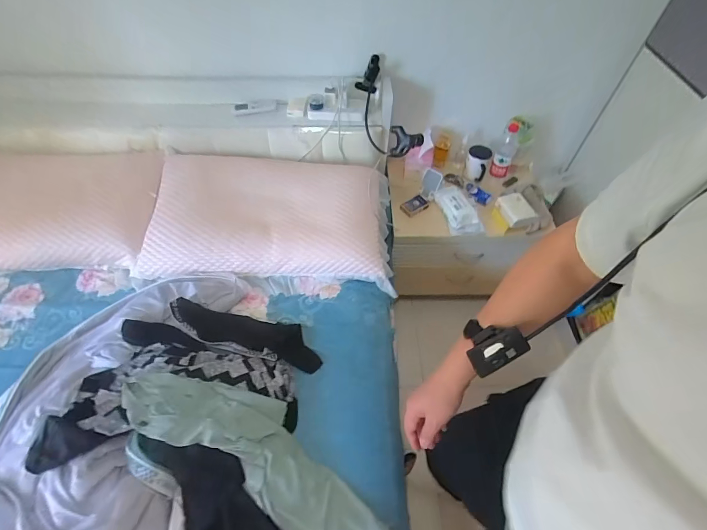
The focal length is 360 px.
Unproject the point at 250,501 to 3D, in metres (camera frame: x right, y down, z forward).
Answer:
(-0.196, 0.449, 0.678)

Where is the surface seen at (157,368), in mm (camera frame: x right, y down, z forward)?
(-432, 228, 789)

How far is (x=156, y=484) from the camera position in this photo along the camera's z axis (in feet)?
2.271

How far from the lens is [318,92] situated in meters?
1.149

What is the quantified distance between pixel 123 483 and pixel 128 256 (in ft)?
1.935

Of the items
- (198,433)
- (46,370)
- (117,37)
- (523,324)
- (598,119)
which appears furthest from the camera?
(598,119)

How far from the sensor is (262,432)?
75.3 cm

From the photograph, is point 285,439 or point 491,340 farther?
point 285,439

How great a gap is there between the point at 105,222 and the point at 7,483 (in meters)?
0.628

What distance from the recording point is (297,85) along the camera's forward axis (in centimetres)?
111.5

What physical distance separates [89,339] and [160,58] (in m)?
0.787

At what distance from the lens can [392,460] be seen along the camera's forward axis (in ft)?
2.589

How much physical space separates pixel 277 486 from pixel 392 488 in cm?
23.9

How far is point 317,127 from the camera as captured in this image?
114.2 cm

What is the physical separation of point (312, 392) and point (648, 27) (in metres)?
1.348

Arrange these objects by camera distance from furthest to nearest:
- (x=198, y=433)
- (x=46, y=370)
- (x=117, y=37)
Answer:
(x=117, y=37) → (x=46, y=370) → (x=198, y=433)

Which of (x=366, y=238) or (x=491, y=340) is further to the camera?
(x=366, y=238)

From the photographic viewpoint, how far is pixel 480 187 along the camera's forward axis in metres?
1.301

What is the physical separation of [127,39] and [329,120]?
57.1 cm

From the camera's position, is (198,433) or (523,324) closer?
(523,324)

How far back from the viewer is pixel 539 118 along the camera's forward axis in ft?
3.925

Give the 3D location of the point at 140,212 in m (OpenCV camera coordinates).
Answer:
(-0.626, -0.156, 1.055)

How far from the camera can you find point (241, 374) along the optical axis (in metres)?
0.806
